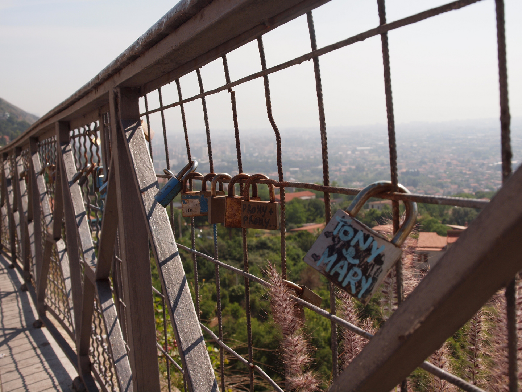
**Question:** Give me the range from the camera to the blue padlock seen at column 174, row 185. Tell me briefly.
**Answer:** The blue padlock seen at column 174, row 185 sits about 52.9 cm away.

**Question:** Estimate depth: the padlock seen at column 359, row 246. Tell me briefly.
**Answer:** Approximately 30.9 cm.

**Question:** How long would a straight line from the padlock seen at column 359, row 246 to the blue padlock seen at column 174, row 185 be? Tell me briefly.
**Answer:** The distance is about 27.2 cm.

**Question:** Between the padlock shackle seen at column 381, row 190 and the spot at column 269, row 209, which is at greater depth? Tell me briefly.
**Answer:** Looks like the spot at column 269, row 209.

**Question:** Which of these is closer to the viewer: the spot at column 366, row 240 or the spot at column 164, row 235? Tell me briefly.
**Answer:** Pretty sure it's the spot at column 366, row 240.

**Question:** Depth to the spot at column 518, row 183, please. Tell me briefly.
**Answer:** Its depth is about 25.2 cm.

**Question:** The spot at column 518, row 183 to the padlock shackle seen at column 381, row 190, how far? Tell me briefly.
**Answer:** Around 9.0 cm.

